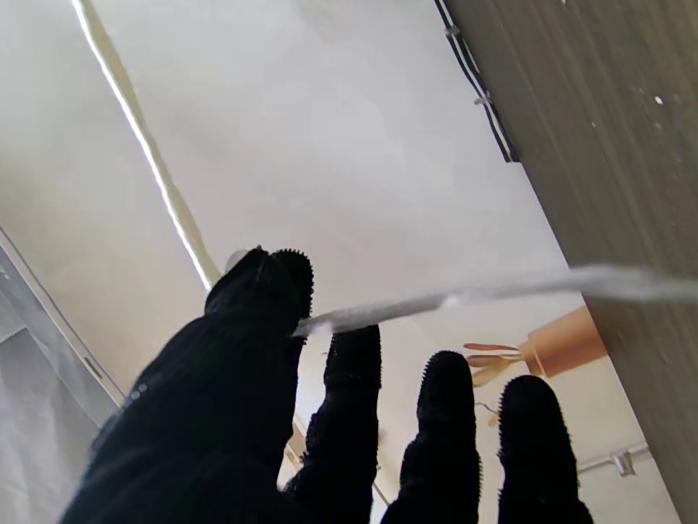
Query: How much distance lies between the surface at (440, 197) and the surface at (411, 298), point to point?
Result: 10.9 cm.
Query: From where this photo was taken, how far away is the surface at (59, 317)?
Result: 45.2 cm.
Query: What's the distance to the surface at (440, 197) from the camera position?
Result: 41.7 cm.
